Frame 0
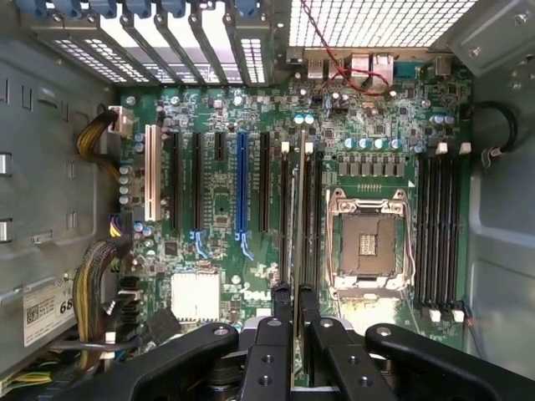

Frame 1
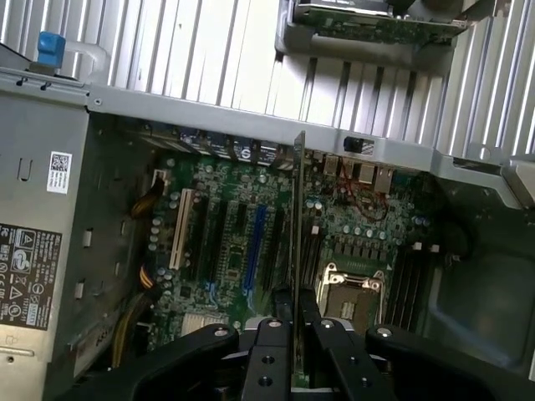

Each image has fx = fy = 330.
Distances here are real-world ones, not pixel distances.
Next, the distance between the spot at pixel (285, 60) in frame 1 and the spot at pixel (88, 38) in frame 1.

around 21.8 cm

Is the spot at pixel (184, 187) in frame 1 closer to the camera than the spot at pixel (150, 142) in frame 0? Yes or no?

no

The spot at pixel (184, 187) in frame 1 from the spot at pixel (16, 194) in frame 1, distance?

around 15.7 cm

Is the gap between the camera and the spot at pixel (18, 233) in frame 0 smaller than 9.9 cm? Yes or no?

no

